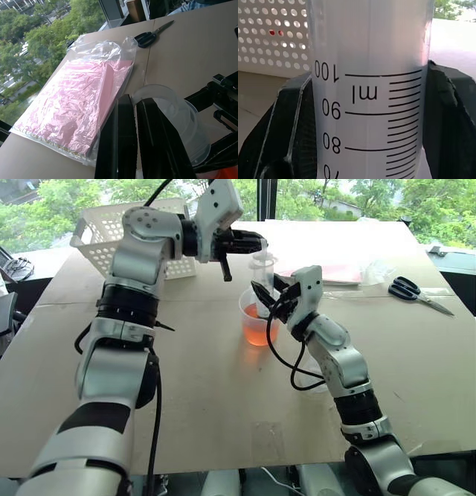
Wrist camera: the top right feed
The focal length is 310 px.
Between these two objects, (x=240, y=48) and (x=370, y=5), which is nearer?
(x=370, y=5)

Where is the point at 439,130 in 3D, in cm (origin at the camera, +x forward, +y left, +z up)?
(7.8, -2.0, -1.0)

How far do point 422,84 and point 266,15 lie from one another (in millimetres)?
304

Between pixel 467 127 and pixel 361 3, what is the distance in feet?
0.121

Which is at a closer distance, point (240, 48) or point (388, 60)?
point (388, 60)

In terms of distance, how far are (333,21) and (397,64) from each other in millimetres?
20

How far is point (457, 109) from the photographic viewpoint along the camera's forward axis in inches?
2.86

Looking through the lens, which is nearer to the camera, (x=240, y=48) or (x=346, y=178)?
(x=346, y=178)

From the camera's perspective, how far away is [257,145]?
0.065 m

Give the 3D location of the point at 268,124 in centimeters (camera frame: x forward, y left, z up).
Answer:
(6.9, 2.0, -0.8)

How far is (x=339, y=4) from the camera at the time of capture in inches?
2.93

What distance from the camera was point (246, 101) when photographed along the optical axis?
34.1cm

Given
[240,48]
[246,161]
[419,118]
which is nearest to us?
[246,161]

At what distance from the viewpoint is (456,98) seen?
0.075 meters

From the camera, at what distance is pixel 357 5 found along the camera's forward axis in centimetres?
7.3

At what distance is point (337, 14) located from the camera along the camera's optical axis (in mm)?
76

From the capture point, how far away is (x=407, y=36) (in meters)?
0.078

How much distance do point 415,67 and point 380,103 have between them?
1.3cm

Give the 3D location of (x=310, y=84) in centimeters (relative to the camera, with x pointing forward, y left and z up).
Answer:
(8.6, 1.3, 0.1)

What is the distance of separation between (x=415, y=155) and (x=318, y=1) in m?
0.052

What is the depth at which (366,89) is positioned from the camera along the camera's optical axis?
0.079 m

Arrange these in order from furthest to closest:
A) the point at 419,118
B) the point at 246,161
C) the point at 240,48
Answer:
the point at 240,48
the point at 419,118
the point at 246,161

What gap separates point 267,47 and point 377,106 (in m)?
0.326
